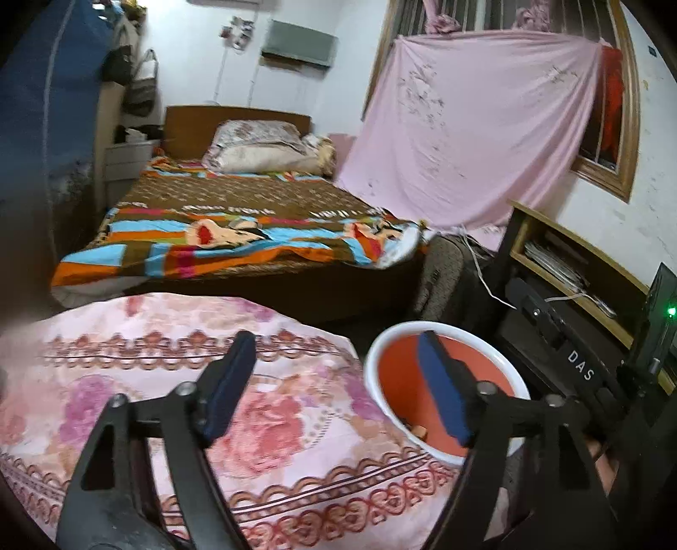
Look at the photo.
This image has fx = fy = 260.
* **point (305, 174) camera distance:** 190.7 centimeters.
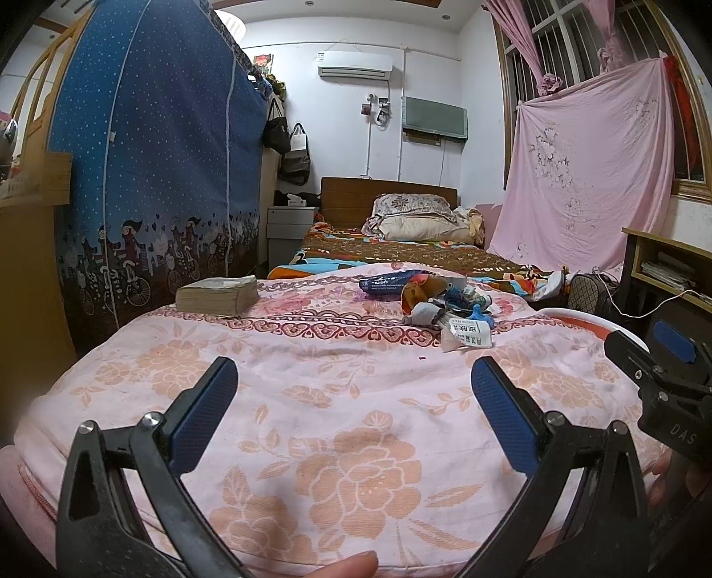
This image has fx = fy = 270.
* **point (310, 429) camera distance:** 14.0 centimeters.
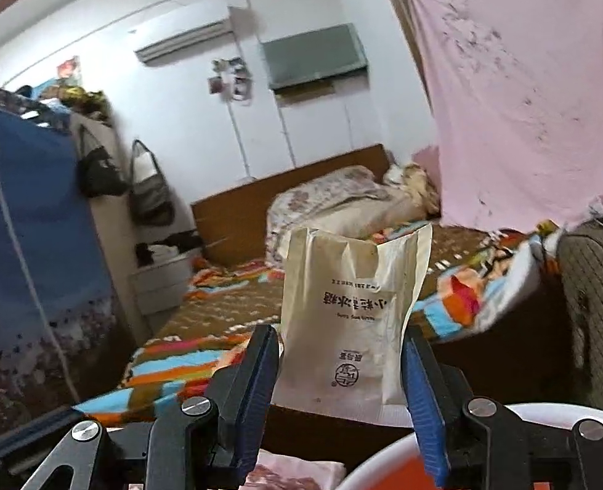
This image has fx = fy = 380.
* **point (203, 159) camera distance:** 264.0 centimeters.
